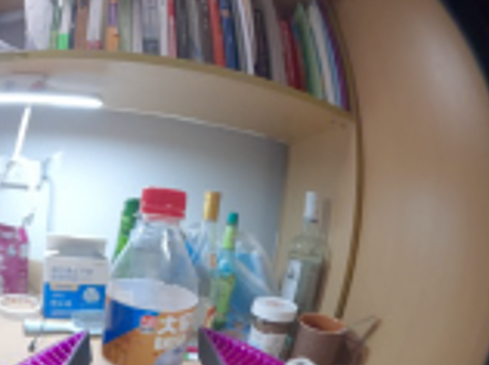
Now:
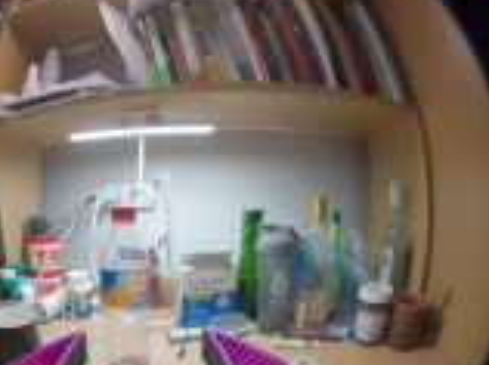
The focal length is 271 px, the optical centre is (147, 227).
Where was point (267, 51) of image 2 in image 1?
[183, 30]
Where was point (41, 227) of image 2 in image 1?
out of view
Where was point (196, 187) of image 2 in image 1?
[86, 169]
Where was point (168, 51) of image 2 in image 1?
[74, 18]
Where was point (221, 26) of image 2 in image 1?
[140, 1]
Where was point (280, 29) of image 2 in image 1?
[206, 11]
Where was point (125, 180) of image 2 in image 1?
[14, 154]
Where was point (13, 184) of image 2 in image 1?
out of view
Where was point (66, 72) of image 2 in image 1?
out of view
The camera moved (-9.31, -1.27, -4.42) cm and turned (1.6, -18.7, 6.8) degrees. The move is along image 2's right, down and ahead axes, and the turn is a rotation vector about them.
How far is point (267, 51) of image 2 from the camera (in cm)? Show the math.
In image 1: (183, 30)
Lens distortion: too large to triangulate
Depth: about 42.2 cm
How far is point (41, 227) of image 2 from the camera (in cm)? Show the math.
In image 1: out of view, so can't triangulate
Depth: about 71.7 cm
